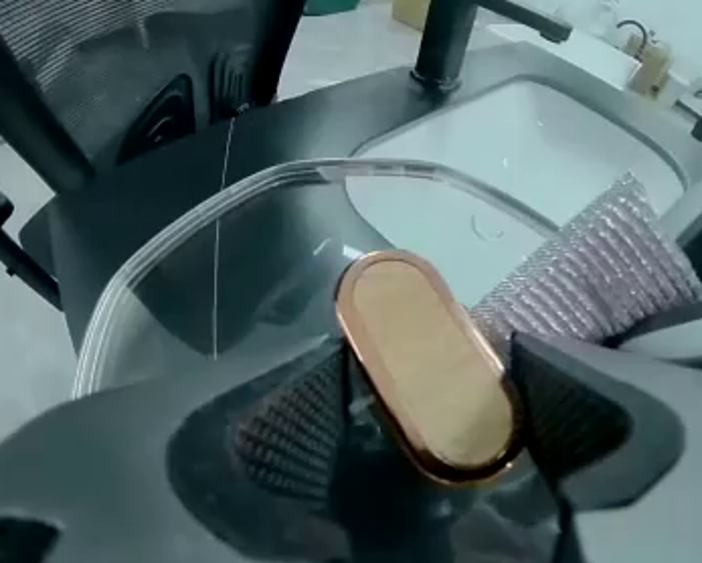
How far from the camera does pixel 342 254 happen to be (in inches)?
7.42

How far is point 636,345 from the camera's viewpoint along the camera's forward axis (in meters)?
0.086

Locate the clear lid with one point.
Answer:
(223,262)

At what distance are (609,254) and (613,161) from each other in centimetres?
34.8

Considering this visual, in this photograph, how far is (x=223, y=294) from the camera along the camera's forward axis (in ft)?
0.569

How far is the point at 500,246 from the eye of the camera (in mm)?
188

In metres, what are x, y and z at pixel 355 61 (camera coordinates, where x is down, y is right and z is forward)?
(-1.507, -0.043, 1.790)

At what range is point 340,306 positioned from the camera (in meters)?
0.109

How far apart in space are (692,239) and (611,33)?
4.566 m

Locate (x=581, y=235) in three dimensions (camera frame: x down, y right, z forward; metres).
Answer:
(-0.013, 0.085, 0.092)

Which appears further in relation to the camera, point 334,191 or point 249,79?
point 249,79

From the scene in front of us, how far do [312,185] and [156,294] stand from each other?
118 millimetres

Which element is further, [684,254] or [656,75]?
[656,75]

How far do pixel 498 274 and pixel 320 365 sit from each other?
0.131m

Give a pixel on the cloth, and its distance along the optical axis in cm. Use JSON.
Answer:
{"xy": [591, 266], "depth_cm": 9.1}

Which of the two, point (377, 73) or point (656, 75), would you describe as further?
point (656, 75)

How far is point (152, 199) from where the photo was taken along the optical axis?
20.0 cm

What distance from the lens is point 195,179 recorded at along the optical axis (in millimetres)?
211

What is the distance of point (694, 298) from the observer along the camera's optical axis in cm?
7.3
